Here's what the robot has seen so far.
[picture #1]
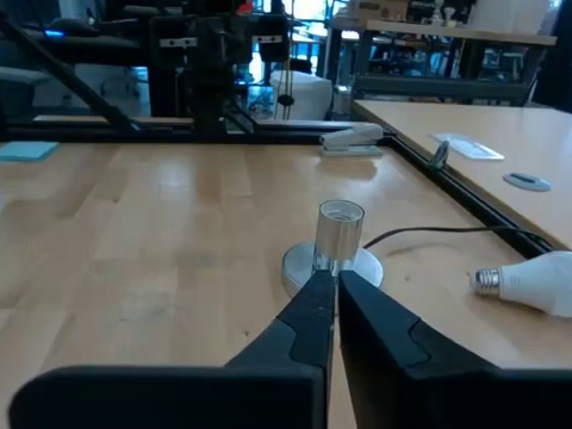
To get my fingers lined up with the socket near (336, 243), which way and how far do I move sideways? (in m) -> 0.025 metres to the right
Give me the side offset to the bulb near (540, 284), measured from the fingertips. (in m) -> 0.209 metres to the right
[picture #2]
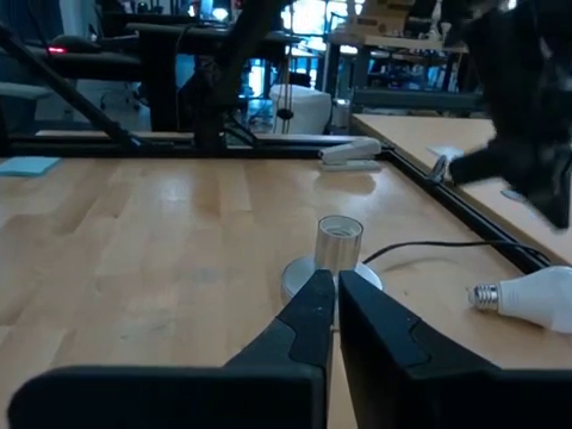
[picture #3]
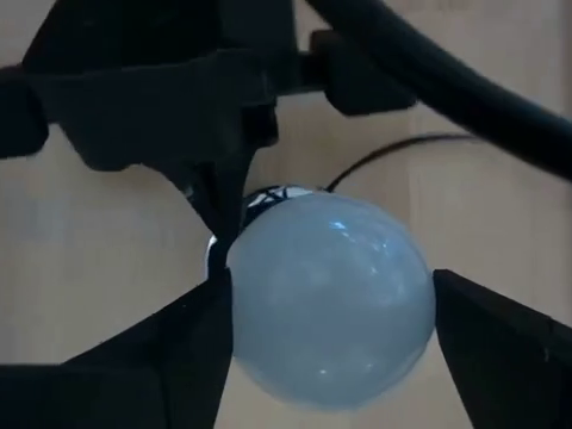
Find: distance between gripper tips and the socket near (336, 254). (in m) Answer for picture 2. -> Approx. 0.236 metres
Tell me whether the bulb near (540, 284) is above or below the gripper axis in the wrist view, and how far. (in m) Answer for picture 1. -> 0.124 metres down
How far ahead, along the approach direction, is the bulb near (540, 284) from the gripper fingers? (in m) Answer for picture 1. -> Approx. 0.207 metres
